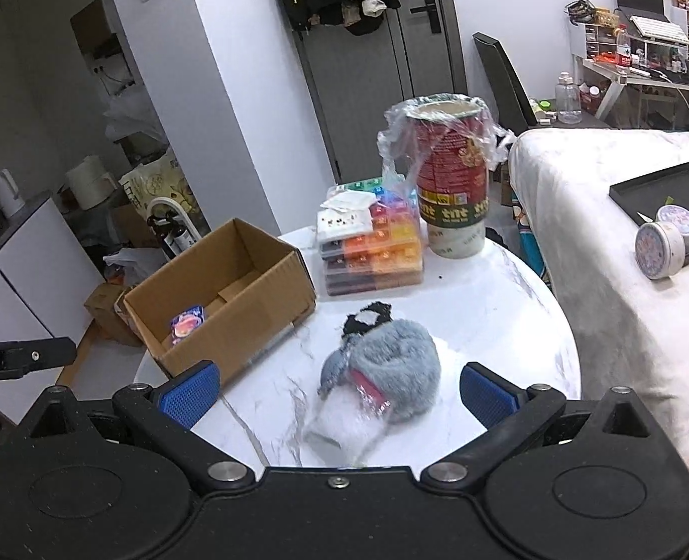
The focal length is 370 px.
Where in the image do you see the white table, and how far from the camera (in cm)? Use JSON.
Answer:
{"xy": [504, 314], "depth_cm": 41.8}

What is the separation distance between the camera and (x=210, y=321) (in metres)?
0.375

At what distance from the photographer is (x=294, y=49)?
1558mm

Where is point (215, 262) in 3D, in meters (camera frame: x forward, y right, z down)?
(0.527, -0.189, -0.025)

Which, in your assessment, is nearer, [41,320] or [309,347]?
[309,347]

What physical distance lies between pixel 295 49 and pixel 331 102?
1.154 ft

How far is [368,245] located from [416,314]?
10.6cm

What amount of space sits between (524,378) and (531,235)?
101.9 centimetres

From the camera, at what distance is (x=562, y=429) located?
76 millimetres

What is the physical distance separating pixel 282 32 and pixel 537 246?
139.9 centimetres

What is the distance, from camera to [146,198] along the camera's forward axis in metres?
1.176

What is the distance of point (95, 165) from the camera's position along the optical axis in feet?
5.281

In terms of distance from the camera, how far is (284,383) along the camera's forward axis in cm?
41.8

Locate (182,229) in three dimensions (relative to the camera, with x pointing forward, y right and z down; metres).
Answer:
(1.213, -0.563, -0.175)

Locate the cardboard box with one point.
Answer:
[223, 304]

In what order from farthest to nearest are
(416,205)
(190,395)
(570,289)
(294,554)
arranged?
(570,289), (416,205), (190,395), (294,554)

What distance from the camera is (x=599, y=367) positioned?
2.383 feet

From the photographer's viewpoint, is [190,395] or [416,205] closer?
[190,395]

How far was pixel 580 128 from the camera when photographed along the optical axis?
126.6 cm
